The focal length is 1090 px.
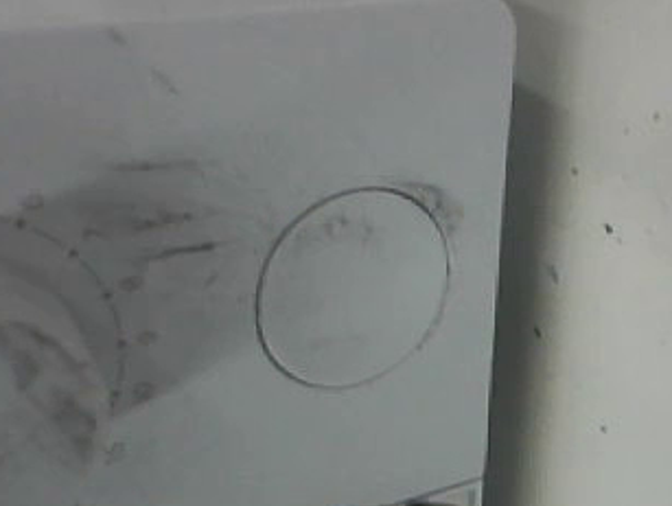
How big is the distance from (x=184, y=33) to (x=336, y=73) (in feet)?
0.079

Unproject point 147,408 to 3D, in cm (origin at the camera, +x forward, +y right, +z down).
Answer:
(17.0, -2.9, 2.4)

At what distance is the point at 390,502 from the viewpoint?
20.1 centimetres

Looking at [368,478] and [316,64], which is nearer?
[316,64]

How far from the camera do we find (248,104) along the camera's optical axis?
0.526 feet

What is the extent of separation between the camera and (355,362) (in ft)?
0.607

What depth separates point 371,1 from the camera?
0.542ft

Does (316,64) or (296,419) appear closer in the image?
(316,64)

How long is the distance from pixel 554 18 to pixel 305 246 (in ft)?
0.212

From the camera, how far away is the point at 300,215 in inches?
6.70

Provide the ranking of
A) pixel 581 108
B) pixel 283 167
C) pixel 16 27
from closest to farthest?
pixel 16 27
pixel 283 167
pixel 581 108

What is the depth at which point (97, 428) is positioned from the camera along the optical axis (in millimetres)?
148

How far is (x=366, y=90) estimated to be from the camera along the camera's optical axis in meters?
0.168

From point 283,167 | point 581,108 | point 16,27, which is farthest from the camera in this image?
point 581,108

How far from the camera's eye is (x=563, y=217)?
0.203 m

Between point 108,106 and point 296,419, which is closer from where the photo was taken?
point 108,106

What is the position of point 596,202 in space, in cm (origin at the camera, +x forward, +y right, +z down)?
(19.3, 4.6, -0.9)

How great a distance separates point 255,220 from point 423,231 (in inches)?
1.21

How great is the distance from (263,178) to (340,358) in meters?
0.036

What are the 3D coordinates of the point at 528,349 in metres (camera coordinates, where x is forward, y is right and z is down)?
(0.221, 0.039, 0.020)

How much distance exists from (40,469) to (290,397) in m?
0.047

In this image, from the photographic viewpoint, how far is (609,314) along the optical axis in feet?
0.639
